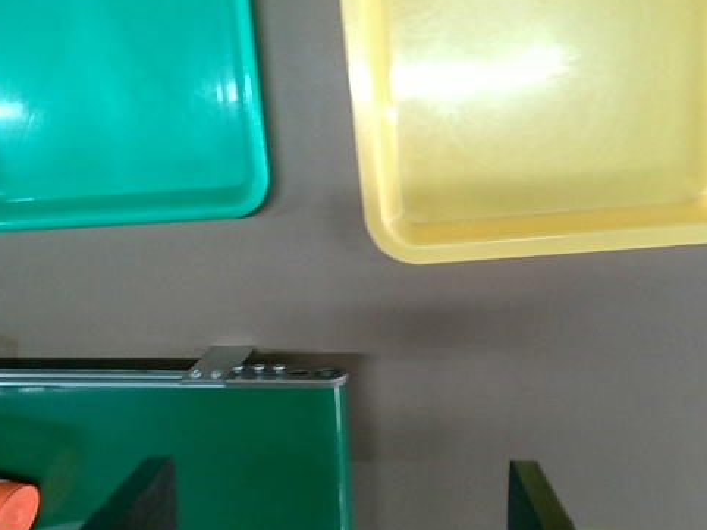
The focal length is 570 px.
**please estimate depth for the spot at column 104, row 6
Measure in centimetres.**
41.3

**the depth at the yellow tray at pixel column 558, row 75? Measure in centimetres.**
37.6

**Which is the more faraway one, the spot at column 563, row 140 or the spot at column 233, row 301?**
spot at column 233, row 301

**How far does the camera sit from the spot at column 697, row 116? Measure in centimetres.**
36.8

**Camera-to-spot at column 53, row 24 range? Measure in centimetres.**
42.2

